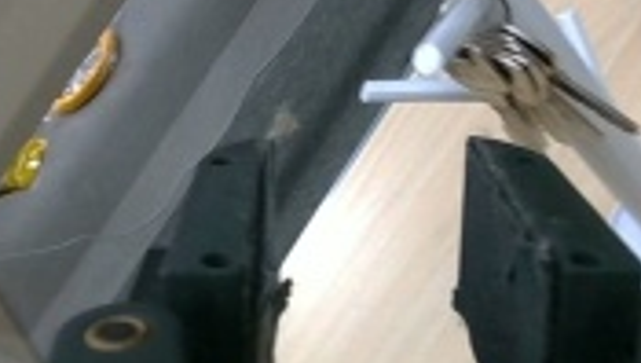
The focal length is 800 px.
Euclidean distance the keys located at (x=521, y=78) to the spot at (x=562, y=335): 0.5 ft
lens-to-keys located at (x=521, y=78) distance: 0.7 ft
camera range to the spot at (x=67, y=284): 5.7 ft
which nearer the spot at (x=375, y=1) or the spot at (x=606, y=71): the spot at (x=606, y=71)
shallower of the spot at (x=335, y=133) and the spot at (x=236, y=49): the spot at (x=335, y=133)
